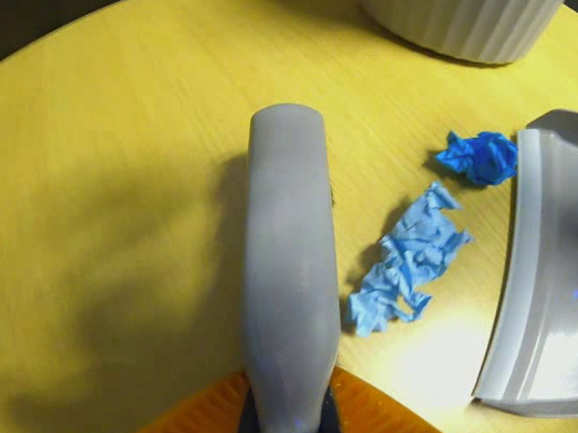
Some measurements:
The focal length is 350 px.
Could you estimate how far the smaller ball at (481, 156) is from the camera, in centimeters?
About 18.6 centimeters from the camera.
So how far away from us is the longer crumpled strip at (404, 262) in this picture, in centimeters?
The camera is 16.3 centimeters from the longer crumpled strip at (404, 262).
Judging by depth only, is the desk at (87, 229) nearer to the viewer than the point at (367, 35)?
Yes.
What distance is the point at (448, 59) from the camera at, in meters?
Roughly 0.230 meters.
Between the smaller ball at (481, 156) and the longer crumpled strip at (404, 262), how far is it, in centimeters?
Approximately 9.4 centimeters.
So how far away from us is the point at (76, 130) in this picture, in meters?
Its depth is about 0.198 meters.
